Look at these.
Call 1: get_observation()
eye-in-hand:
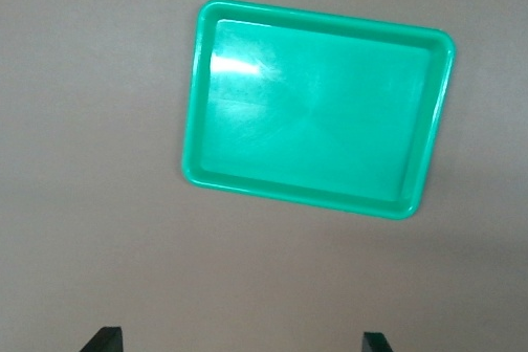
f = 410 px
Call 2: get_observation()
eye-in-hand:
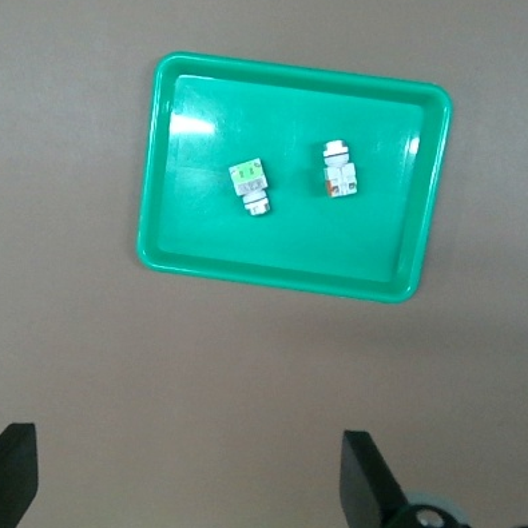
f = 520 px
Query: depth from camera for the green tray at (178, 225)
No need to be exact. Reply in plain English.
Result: The green tray at (178, 225) appears at a camera distance of 64 cm.
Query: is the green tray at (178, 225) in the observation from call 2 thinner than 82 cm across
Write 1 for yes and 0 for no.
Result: 1
